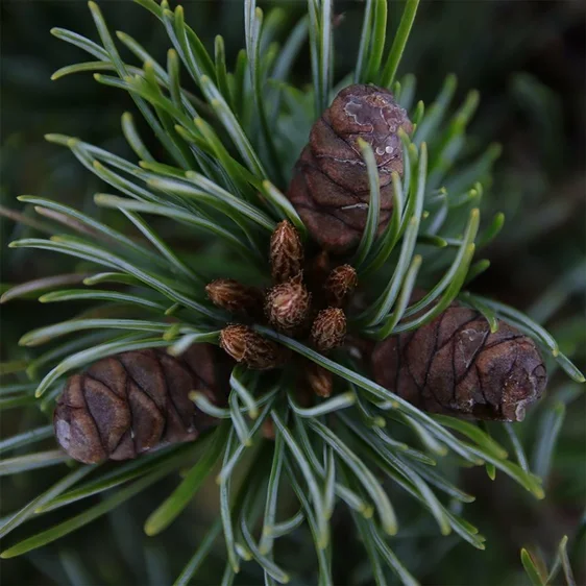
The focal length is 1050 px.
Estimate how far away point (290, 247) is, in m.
0.215
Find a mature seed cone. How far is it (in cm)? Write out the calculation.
Pixel: (462, 367)
Edges: (372, 357), (545, 377)
Apparent size = √((545 − 372)² + (377 − 357)²) = 174 px
True size ≈ 3.6 cm
Distance = focal length × true size / apparent size = 1050 × 3.6 / 174 = 21.7 cm
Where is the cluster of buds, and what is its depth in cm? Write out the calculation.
Pixel: (288, 309)
Edges: (238, 361), (327, 259)
Apparent size = √((327 − 238)² + (361 − 259)²) = 135 px
True size ≈ 2.8 cm
Distance = focal length × true size / apparent size = 1050 × 2.8 / 135 = 21.8 cm
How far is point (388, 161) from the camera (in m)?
0.210
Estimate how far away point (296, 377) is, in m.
0.234
